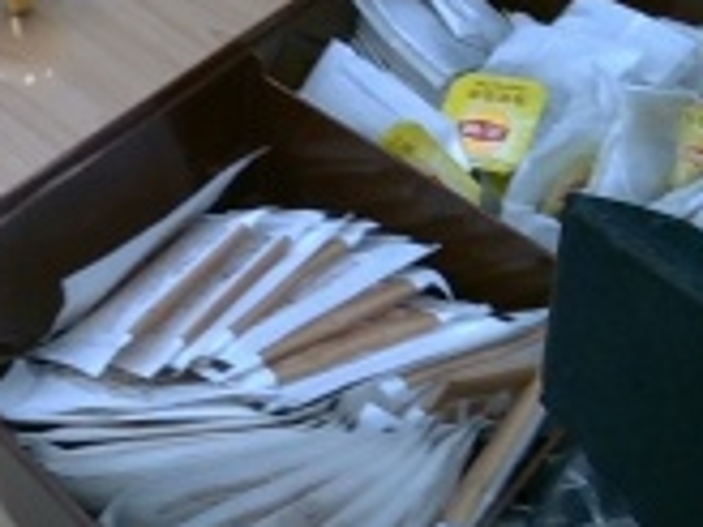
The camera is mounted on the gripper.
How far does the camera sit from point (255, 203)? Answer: 27.1 centimetres
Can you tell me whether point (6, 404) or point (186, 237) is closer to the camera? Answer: point (6, 404)
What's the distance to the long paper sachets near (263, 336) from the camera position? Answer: 23.2 centimetres
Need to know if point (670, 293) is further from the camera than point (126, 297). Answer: no
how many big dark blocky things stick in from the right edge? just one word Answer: one
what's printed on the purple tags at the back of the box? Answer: the tags back there are yellow, not purple, and the clearest one has a red logo on it.
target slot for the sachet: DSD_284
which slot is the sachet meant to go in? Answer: the sachet should go in slot DSD_284.
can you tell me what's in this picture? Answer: a dark brown box with dividers holds lots of paper sachets in one section and packets with yellow tags in another, with a dark blocky object on the right.
